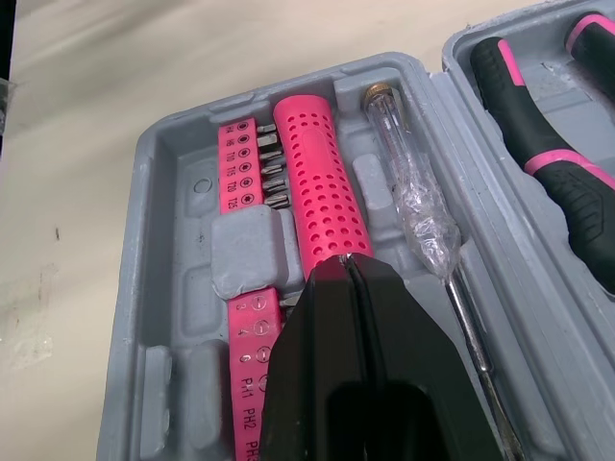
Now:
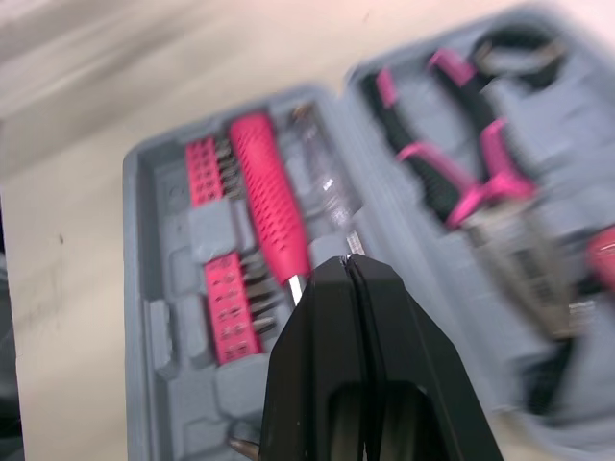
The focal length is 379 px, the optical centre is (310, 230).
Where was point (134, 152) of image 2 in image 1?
[151, 130]
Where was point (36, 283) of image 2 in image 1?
[18, 289]
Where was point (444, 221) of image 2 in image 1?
[608, 279]
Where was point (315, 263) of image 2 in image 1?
hidden
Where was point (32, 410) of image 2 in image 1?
out of view
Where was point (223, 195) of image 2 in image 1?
[263, 199]
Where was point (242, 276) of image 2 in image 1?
[281, 323]
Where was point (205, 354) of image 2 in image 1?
[216, 446]
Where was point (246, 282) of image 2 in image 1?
hidden
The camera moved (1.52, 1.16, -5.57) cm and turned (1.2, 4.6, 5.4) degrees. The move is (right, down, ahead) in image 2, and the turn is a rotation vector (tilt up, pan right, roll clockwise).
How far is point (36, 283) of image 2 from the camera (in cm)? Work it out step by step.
In image 1: (18, 289)
Lens distortion: small
Corrected for the turn = (18, 289) rotated by (-1.2, -4.6, -5.4) degrees = (-27, 332)
Shift in x = -27 - 36 = -63 px
Pixels from centre = -27 - 310 = -337 px
Depth = (focal length * move right - pixels from centre * move ahead) / shift = (379 * 1.52 - (-337) * (-5.57)) / (-63) = (576.08 - 1877.09) / (-63) = -1301.01 / (-63) = 20.7 cm
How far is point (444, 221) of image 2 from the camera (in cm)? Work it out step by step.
In image 1: (608, 279)
Lens distortion: small
Corrected for the turn = (608, 279) rotated by (-1.2, -4.6, -5.4) degrees = (566, 259)
Shift in x = 566 - 444 = 122 px
Pixels from centre = 566 - 310 = 256 px
Depth = (focal length * move right - pixels from centre * move ahead) / shift = (379 * 1.52 - 256 * (-5.57)) / 122 = (576.08 - (-1425.92)) / 122 = 2002 / 122 = 16.4 cm
